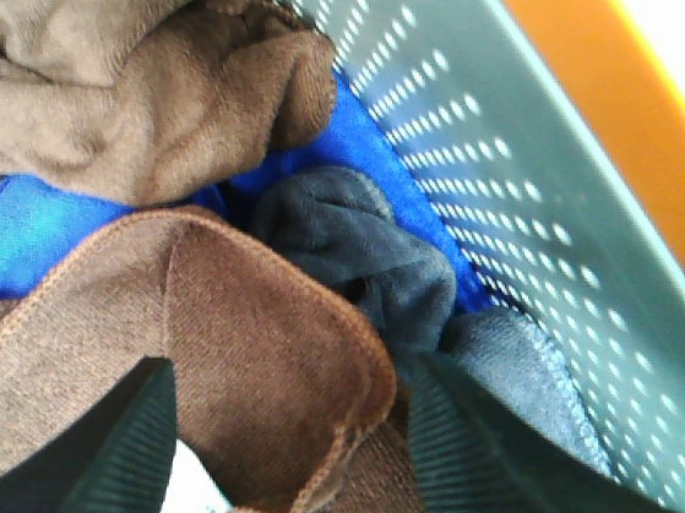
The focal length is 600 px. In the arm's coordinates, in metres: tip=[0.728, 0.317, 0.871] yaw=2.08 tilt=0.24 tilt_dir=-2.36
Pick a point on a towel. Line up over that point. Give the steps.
Towel: at (244, 322)
Going straight down, the gripper lands at: (297, 340)
Gap right in the image: about -0.015 m
Gap up in the image: about 0.002 m
Image right, in the arm's axes = (cos(yaw), sin(yaw)) = (cos(2.08), sin(2.08)) = (-0.487, 0.873)
Image up, in the arm's axes = (-sin(yaw), cos(yaw)) = (-0.873, -0.487)
Move = gap right * image right + gap up * image up = -0.015 * (-0.487, 0.873) + 0.002 * (-0.873, -0.487) = (0.006, -0.014) m
Target = tip + move = (0.728, 0.317) + (0.006, -0.014) = (0.734, 0.303) m
Distance to move = sqrt(0.006^2 + (-0.014)^2) = 0.015 m
Lined up already (within 0.02 m)? 0.015 < 0.02, so yes
